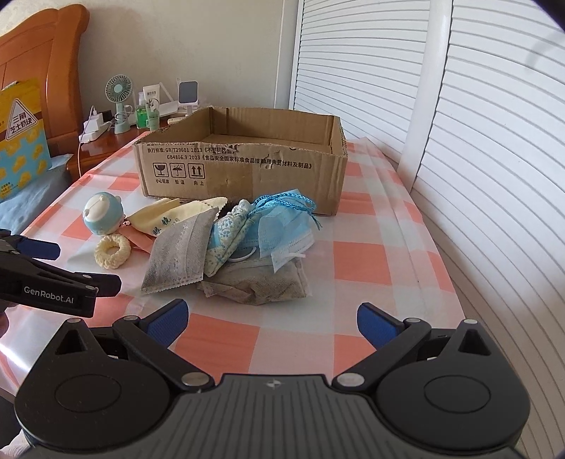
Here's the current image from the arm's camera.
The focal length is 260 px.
Looking at the point at (439, 338) and the point at (362, 339), what sits nearer the lens is the point at (439, 338).
The point at (386, 45) sits 42 centimetres from the camera.
The point at (398, 396) sits 5 centimetres from the camera.
The distance from the camera to the point at (371, 283) exceeds that to the point at (429, 341) by 15 centimetres.
The camera sees the point at (169, 175) at a depth of 30 centimetres.
